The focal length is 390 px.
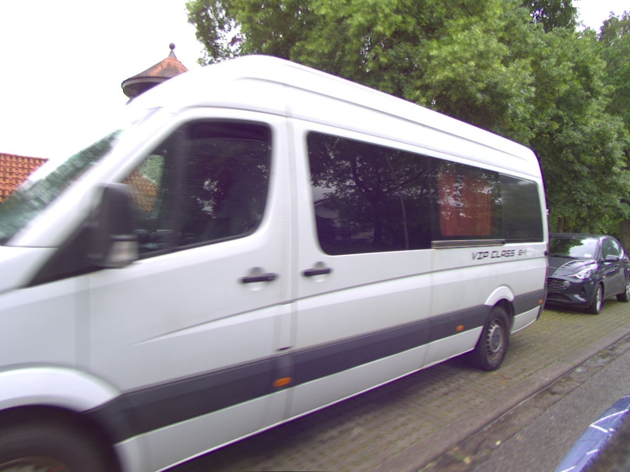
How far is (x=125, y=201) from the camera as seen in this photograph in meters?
1.75

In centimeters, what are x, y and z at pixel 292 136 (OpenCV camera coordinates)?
(-14, -59, 240)

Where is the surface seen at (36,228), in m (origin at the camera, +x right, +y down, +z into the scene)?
(-1.13, -0.03, 1.52)

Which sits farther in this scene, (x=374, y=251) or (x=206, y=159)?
(x=374, y=251)

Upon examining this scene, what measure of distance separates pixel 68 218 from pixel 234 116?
3.18 feet

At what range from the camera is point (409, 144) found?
3.23 meters

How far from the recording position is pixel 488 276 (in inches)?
159

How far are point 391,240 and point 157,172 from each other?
1.78m

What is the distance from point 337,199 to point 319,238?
0.28 m

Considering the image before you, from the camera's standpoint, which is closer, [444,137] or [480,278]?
[444,137]

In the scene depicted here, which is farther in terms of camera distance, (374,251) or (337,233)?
(374,251)

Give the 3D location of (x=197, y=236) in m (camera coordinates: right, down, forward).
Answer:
(-0.63, 0.00, 2.06)

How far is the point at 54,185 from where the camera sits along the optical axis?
2.95 m

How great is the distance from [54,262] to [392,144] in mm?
2370

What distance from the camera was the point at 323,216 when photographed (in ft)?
8.32

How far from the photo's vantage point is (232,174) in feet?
6.97

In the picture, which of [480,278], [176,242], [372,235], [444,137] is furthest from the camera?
[480,278]

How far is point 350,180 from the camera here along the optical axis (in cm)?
286

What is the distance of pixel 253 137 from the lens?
2128 mm

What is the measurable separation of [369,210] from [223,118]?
125cm

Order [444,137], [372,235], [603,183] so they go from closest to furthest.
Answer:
[372,235] → [444,137] → [603,183]

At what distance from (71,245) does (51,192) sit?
67.0 inches

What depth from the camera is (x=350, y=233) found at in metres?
2.66
